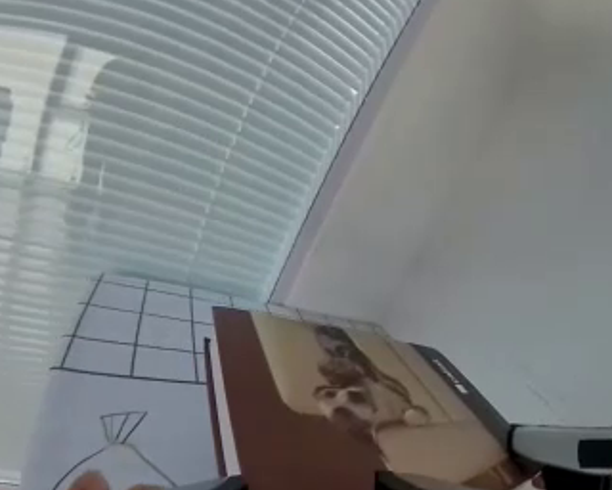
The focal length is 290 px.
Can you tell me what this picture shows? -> A brown book with a sepia picture on its cover is seen close up in front of a sheet with black line drawings, with window blinds and a white wall behind it.
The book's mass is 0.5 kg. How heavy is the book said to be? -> 0.5 kg
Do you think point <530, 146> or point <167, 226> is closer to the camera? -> Point <167, 226>
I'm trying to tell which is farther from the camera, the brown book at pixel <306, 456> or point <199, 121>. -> Point <199, 121>
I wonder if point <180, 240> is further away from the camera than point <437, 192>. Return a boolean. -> False
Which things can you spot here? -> book, window blinds, white wall, paper with line drawings, part of a gripper
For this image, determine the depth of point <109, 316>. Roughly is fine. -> 304 mm
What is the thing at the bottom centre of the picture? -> a brown book
